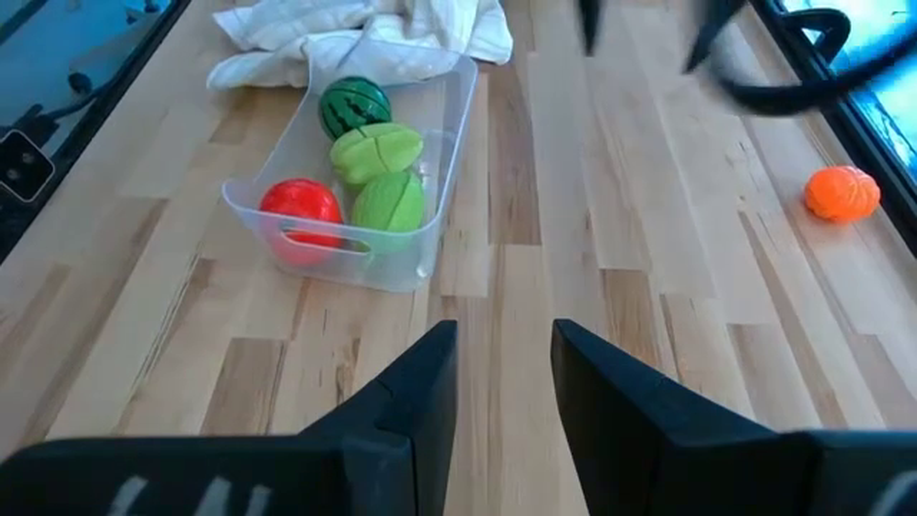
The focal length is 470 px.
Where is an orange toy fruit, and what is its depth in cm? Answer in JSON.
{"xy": [841, 188], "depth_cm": 38.7}
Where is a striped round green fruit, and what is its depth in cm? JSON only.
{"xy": [354, 106], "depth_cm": 38.0}
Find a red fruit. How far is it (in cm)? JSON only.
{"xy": [297, 198], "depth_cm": 30.7}
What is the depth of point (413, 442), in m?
0.057
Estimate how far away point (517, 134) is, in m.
0.448
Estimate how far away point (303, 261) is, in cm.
32.8
